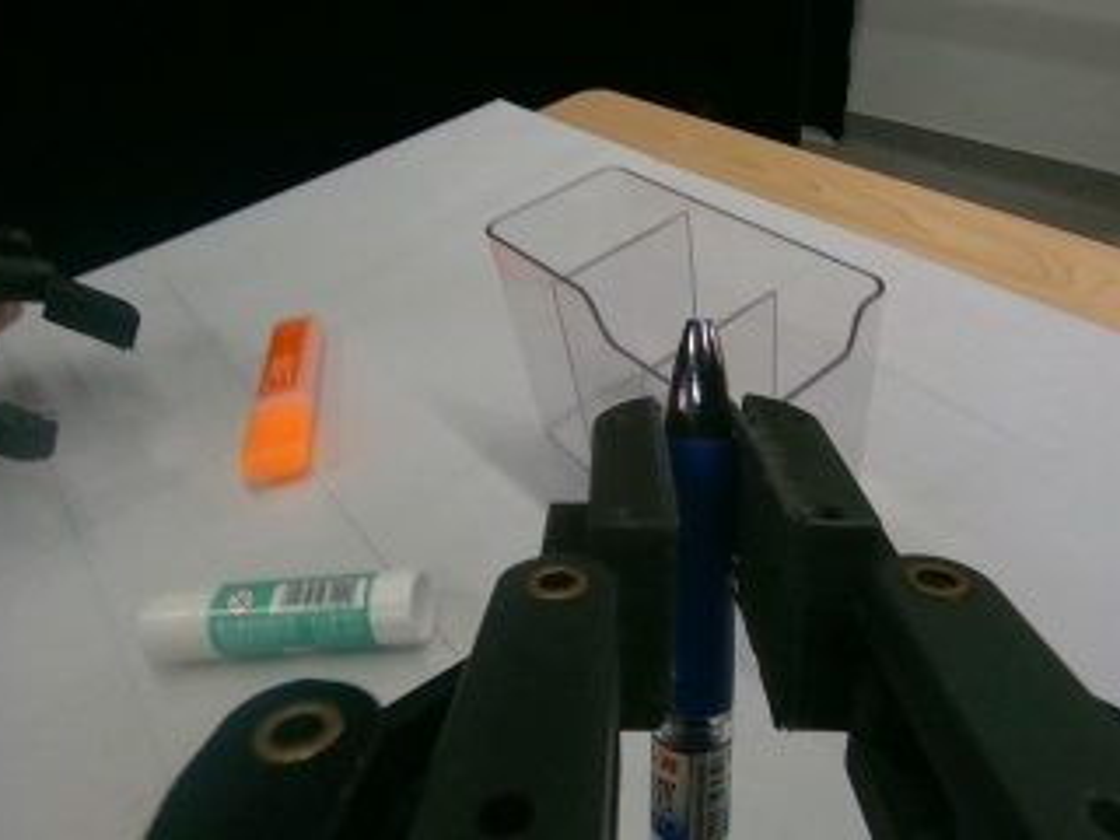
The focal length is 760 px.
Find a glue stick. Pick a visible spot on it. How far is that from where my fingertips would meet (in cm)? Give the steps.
Where the fingertips would meet: at (692, 463), depth ≈ 11.2 cm
Glue stick: at (250, 621), depth ≈ 25.4 cm
Forward = object depth - fingertip depth = 25.4 - 11.2 = 14.2 cm
Right of the fingertips ≈ -13.7 cm
Down from the fingertips ≈ 6.1 cm
Distance = √(forward² + right² + down²) = √(14.2² + (-13.7)² + 6.1²) = 20.7 cm
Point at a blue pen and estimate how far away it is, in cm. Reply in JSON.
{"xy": [691, 740], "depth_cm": 11.1}
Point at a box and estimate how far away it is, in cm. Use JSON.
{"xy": [624, 257], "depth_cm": 26.5}
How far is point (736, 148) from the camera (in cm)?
55.9
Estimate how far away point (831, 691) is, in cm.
7.7
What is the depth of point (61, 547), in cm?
32.1
